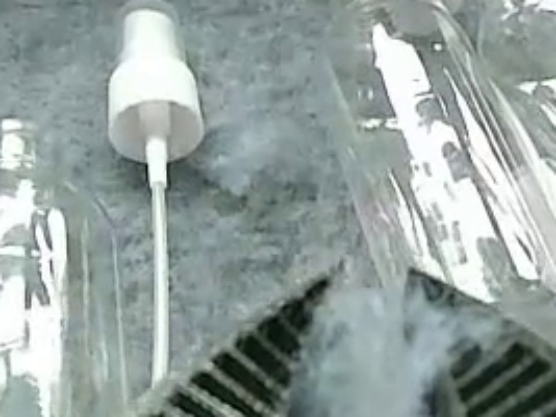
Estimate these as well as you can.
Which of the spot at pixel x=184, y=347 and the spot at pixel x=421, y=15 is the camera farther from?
the spot at pixel x=421, y=15
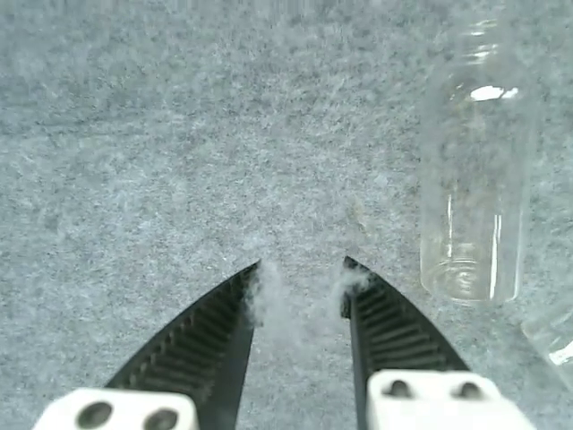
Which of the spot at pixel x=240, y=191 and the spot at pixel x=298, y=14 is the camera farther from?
the spot at pixel x=240, y=191
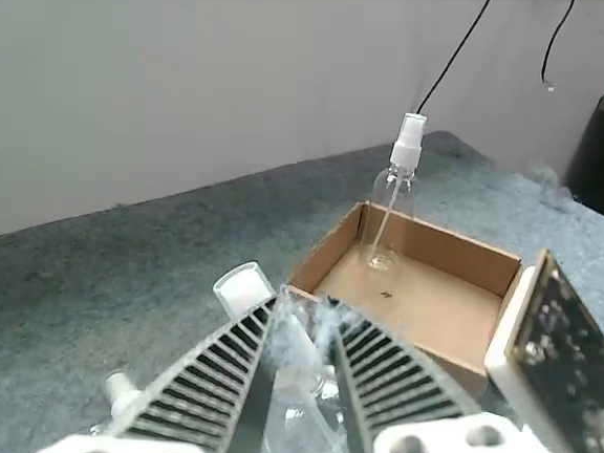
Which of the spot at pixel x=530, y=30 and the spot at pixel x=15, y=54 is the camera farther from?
the spot at pixel x=530, y=30
